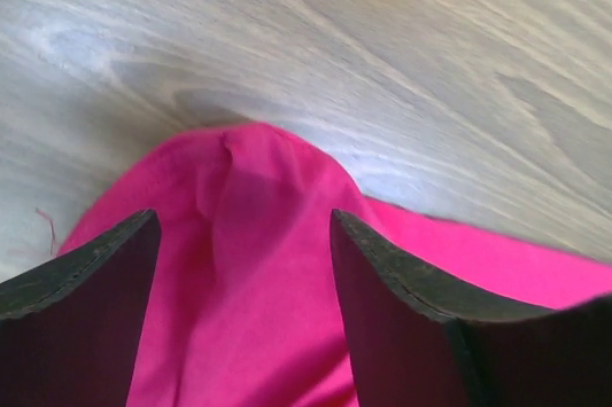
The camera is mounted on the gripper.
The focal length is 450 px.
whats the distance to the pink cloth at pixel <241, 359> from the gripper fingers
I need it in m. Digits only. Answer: 0.087
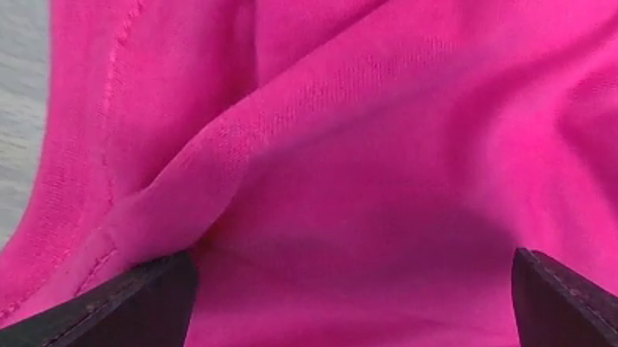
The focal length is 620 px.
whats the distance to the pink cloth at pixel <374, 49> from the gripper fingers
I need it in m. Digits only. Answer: 0.051
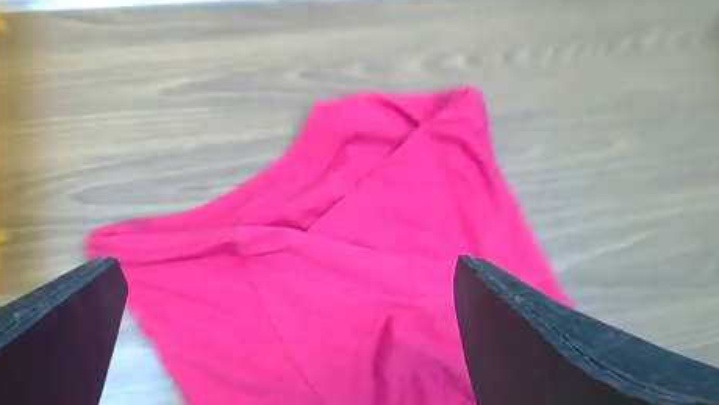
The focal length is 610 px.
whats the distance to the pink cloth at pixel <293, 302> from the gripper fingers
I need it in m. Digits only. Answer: 0.247
